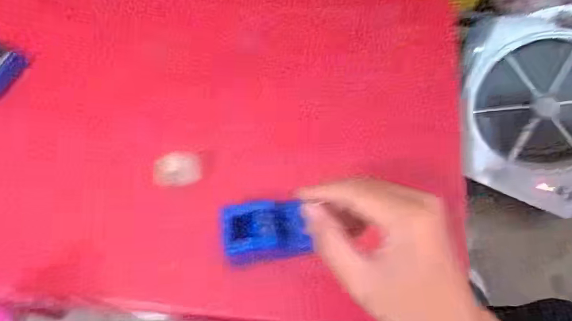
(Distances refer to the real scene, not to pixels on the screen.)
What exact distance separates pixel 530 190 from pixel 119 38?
90.1 centimetres

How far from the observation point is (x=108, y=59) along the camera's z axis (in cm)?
55.4

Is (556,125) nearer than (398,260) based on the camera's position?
No

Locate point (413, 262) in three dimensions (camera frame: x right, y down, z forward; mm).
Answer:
(81, 65, 266)

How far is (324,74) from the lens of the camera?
1.876ft

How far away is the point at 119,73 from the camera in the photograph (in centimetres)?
55.3

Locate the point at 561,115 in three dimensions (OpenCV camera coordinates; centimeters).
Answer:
(58.3, -9.5, 87.6)

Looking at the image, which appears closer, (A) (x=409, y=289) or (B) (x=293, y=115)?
(A) (x=409, y=289)

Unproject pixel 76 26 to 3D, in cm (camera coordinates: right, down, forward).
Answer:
(-27.4, -17.6, 56.3)

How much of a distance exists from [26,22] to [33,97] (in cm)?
11.3

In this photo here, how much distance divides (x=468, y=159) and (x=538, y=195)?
20.4 centimetres

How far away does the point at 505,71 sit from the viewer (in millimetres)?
877

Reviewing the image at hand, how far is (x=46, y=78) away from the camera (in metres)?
0.513

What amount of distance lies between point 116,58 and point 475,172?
28.04 inches

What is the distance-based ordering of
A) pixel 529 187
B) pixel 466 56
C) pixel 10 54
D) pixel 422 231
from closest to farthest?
1. pixel 422 231
2. pixel 10 54
3. pixel 466 56
4. pixel 529 187

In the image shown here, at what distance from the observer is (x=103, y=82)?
0.542 metres

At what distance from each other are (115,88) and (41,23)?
12.6cm

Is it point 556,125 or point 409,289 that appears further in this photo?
point 556,125

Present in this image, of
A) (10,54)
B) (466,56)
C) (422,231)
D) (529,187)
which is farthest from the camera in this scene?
(529,187)

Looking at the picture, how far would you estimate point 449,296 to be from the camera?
270 millimetres

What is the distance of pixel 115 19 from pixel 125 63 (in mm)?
67

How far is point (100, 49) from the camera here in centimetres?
55.7

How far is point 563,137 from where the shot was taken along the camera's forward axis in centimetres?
85.8
